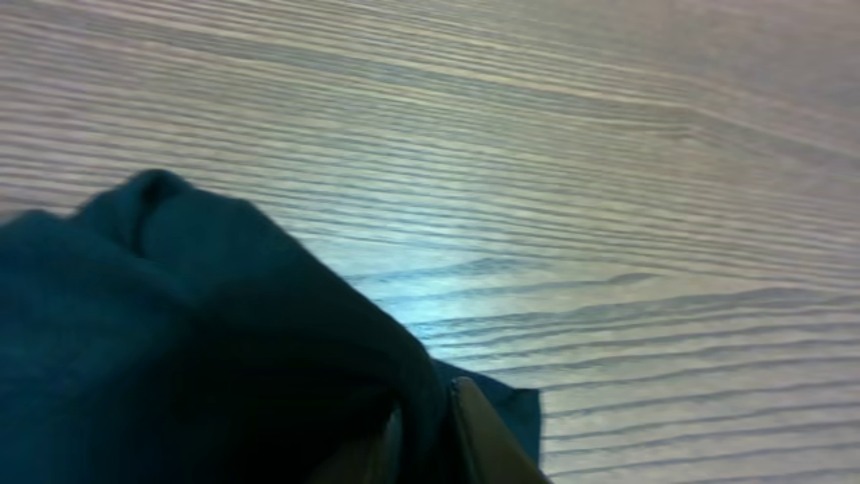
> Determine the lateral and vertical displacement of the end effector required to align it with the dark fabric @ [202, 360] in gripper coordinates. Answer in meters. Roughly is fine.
Left by 0.08 m and down by 0.03 m.
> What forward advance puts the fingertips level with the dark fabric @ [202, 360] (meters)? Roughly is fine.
0.05 m.
